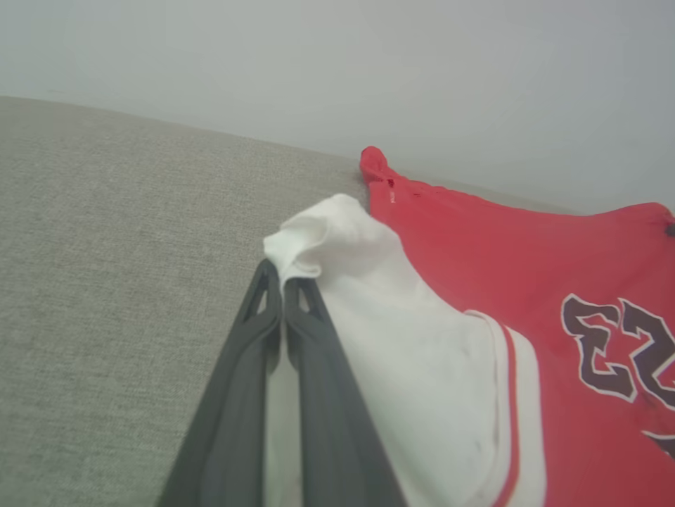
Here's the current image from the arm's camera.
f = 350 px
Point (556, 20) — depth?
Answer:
46.9cm
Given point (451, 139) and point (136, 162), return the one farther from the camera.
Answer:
point (451, 139)
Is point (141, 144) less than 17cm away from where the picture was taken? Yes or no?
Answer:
no
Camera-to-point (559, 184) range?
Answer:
64.2cm
